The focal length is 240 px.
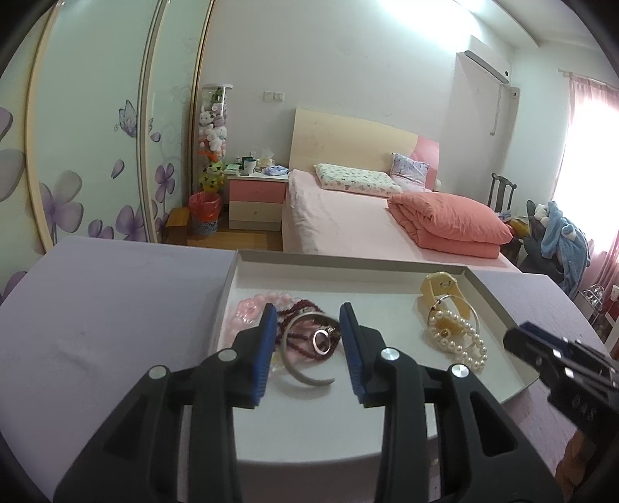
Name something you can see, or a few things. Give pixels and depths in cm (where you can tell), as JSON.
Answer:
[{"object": "small ring", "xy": [321, 339]}, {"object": "silver bangle", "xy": [306, 352]}, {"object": "pink bead bracelet", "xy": [252, 310]}, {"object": "lilac cloth", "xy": [116, 302], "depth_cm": 18.8}, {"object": "yellow watch", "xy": [441, 288], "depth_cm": 25.8}, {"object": "folded salmon quilt", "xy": [449, 221], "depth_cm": 103.3}]

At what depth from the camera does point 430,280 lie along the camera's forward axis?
260mm

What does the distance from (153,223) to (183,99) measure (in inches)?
38.72

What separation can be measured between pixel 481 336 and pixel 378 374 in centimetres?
25.2

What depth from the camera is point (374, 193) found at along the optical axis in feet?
5.576

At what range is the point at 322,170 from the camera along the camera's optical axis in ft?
5.783

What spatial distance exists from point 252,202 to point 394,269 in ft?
5.386

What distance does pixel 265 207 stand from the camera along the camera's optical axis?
1.814 m

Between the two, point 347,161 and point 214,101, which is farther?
point 347,161

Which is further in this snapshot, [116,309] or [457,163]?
[457,163]

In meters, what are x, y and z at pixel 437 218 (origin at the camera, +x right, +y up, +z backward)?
(0.627, 0.166, -1.029)

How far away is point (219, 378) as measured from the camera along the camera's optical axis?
0.206ft

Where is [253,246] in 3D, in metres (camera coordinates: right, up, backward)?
(-0.400, 0.043, -1.687)

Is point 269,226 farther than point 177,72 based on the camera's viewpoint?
Yes

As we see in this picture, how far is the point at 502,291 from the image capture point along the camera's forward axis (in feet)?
1.047

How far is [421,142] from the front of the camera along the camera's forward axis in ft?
6.434

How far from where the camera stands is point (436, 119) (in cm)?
189.7

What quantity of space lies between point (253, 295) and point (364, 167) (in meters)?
2.045
